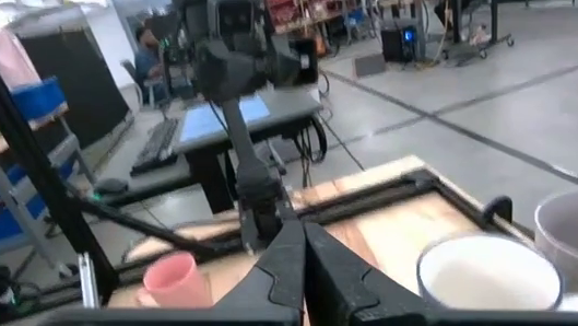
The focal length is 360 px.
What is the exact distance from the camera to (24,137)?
58.6 centimetres

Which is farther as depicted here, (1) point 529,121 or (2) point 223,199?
(1) point 529,121

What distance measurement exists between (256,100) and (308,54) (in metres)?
0.993

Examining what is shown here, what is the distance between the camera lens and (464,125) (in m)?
3.481

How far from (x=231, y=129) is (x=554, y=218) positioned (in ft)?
1.873

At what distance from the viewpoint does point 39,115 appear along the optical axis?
2723 millimetres

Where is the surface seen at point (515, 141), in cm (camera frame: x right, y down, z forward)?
(182.9, -17.0, 296.4)

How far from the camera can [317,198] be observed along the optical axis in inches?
34.78

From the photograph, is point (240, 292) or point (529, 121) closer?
point (240, 292)

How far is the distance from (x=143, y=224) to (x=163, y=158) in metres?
0.514

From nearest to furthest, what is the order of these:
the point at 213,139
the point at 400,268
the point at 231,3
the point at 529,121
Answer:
the point at 231,3 < the point at 400,268 < the point at 213,139 < the point at 529,121

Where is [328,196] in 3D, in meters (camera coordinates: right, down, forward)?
(0.096, 0.083, 0.882)

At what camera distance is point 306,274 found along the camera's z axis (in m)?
0.086

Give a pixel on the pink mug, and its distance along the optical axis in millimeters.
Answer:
[175,279], 613 millimeters

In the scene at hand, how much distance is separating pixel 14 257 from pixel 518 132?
4470 millimetres

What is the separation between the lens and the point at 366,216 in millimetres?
781

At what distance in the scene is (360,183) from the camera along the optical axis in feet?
2.971

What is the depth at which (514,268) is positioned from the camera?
256mm
